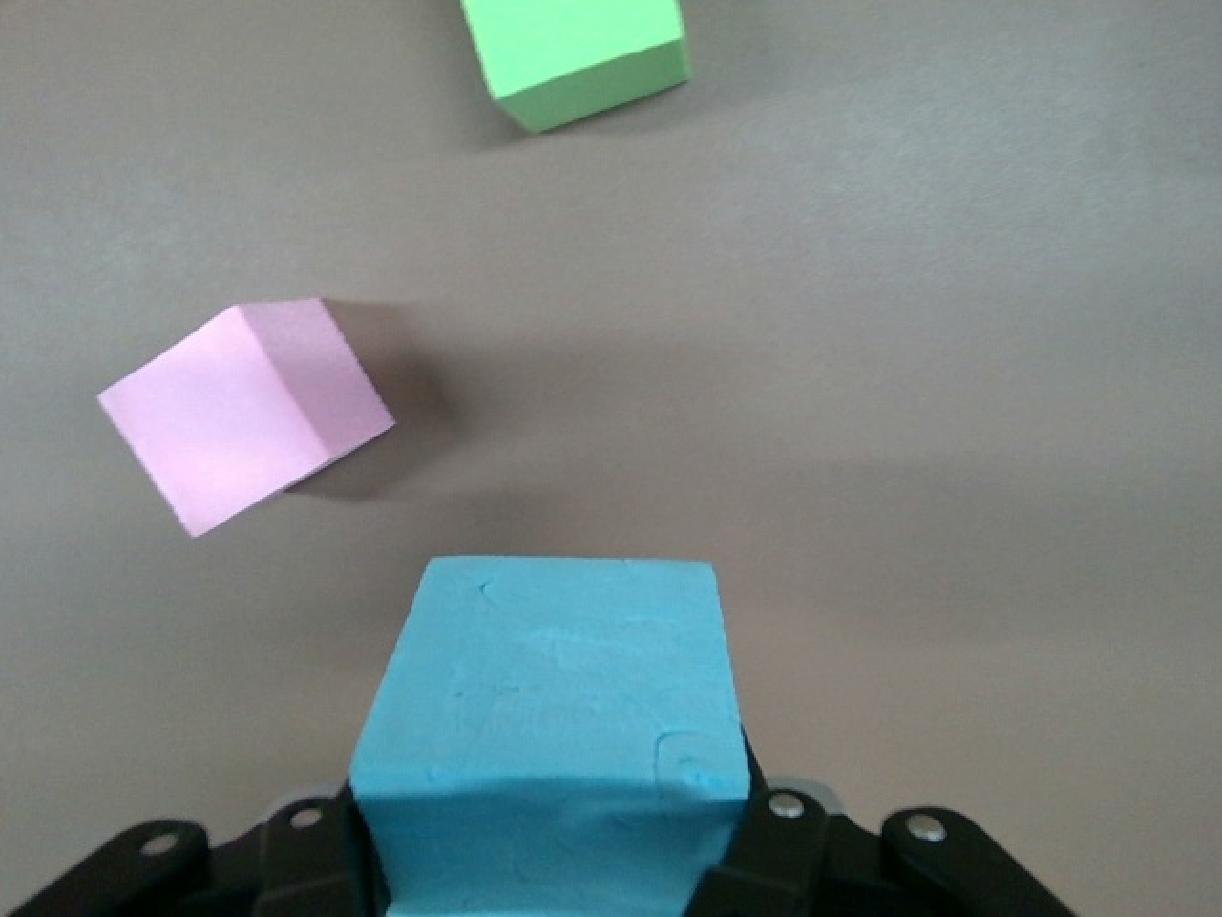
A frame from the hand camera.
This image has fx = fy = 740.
To fit around the pink block at pixel (260, 400), the fingers should spread 0.06 m.
In real life, the pink block at pixel (260, 400) is about 0.08 m long.
Between the light blue block at pixel (548, 763) and the green block at pixel (562, 62), the nearer to the camera turns out to be the light blue block.
In camera coordinates, the pink block at pixel (260, 400) has a depth of 0.24 m.
